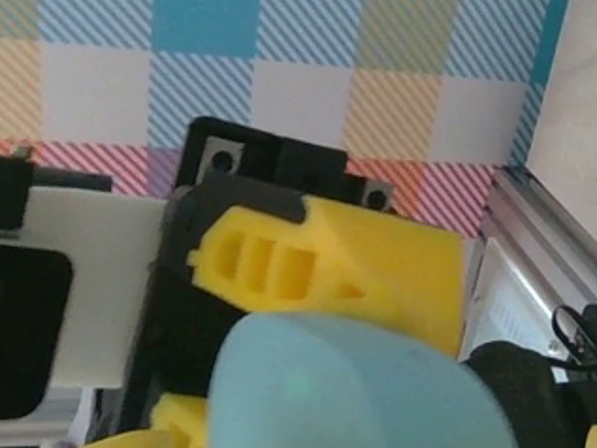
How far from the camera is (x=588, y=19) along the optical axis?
0.562 metres

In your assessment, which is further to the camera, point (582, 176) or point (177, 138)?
point (177, 138)

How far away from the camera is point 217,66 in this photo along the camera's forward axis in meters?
0.639

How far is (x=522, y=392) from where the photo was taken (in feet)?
1.387

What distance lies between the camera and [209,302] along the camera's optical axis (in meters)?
0.190

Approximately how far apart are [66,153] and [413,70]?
31.4cm

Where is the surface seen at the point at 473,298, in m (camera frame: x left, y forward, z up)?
(-0.186, 0.777, -0.079)

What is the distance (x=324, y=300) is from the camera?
131 mm

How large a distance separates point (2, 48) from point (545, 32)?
472 mm

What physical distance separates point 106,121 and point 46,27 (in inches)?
3.56

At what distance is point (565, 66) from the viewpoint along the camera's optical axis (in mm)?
598

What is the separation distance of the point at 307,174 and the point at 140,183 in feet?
1.654

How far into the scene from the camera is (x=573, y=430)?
1.386 feet

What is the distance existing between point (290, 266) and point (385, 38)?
53.8cm

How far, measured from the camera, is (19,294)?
6.73 inches

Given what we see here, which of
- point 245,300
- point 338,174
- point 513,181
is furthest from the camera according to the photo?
point 513,181

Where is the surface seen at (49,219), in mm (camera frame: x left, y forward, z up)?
(60, 187, 1)

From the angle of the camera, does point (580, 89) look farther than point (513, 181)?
No

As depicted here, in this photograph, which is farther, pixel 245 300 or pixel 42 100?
pixel 42 100

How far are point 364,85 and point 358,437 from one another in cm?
59.6

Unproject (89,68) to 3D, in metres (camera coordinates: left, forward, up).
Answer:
(0.173, 0.627, 0.130)

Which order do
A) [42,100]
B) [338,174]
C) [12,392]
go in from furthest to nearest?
[42,100], [338,174], [12,392]

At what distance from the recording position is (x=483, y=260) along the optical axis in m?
0.749
